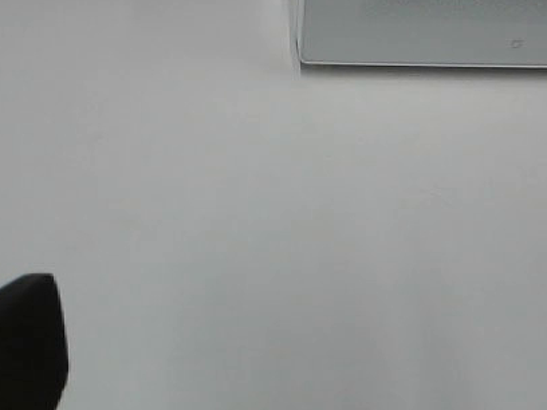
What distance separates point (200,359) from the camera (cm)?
Approx. 38.7 cm

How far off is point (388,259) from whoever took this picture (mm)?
Approx. 423 mm

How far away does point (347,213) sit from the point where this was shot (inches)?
Approx. 17.5 in

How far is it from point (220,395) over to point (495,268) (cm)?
Approx. 18.6 cm

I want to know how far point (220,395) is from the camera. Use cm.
Approx. 37.4 cm

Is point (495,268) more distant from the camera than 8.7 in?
Yes

